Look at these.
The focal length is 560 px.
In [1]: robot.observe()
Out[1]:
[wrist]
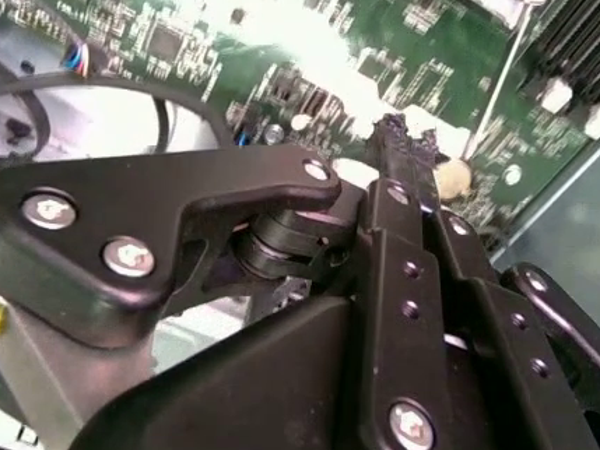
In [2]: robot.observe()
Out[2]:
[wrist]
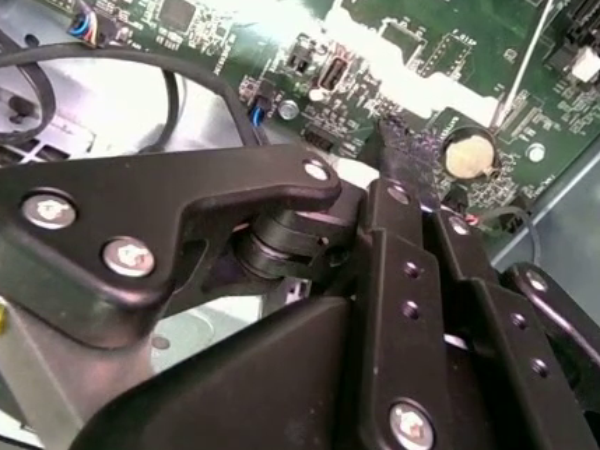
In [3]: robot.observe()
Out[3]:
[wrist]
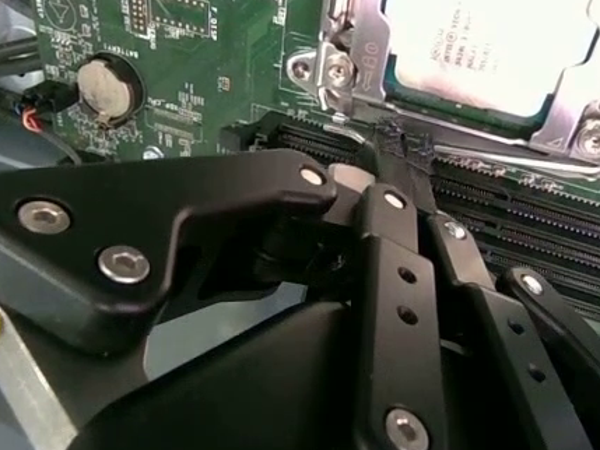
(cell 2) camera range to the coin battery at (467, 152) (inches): 8.4
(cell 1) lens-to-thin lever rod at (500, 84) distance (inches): 8.0
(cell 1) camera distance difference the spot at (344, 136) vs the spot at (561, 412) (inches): 5.9
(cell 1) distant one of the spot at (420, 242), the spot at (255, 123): spot at (255, 123)
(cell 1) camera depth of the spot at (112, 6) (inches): 8.0
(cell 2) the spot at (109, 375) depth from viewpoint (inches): 2.8
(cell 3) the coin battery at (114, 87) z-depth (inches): 7.2
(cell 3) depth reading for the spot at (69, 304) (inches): 2.7
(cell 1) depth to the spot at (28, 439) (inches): 9.0
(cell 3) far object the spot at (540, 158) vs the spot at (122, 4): spot at (122, 4)
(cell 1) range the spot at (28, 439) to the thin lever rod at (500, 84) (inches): 9.0
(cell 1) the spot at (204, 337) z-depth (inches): 7.2
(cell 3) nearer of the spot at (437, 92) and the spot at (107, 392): spot at (107, 392)
